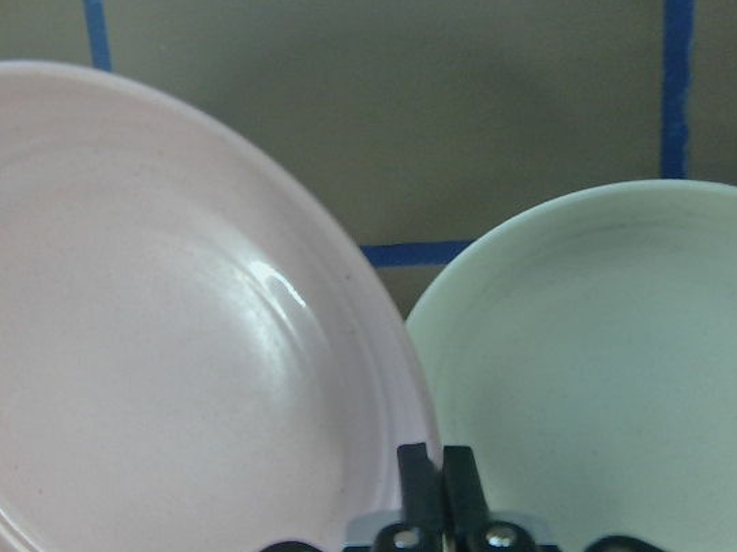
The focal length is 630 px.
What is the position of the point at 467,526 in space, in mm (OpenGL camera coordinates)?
(19, -48, -123)

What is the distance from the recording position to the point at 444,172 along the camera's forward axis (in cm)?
25.8

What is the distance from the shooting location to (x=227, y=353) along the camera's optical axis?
187 mm

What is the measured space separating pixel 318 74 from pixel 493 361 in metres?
0.140

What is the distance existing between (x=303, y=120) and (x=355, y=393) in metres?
0.138

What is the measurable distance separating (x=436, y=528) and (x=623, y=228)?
145 millimetres

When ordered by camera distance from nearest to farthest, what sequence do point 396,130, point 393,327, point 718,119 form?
point 393,327, point 718,119, point 396,130

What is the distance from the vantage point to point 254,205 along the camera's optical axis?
16.7cm

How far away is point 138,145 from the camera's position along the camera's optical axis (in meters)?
0.165

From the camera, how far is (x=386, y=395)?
0.171m

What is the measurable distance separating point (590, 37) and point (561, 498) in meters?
0.185

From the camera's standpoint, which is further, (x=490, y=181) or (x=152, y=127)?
(x=490, y=181)

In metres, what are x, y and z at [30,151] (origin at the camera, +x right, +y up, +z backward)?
(-0.092, 0.034, -0.173)

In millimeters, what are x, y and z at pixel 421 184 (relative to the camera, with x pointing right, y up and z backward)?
(22, 38, -262)

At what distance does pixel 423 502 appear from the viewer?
0.429 ft

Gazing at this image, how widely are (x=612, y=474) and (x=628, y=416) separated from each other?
0.026 meters

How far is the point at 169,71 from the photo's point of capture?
0.928ft

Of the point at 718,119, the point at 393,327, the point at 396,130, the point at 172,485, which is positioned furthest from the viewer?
the point at 396,130

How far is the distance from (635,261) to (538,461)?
0.306 ft

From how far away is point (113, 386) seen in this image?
0.198 metres

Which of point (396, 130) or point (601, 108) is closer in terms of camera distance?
point (601, 108)

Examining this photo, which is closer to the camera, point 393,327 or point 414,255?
point 393,327

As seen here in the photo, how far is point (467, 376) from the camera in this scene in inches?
10.35
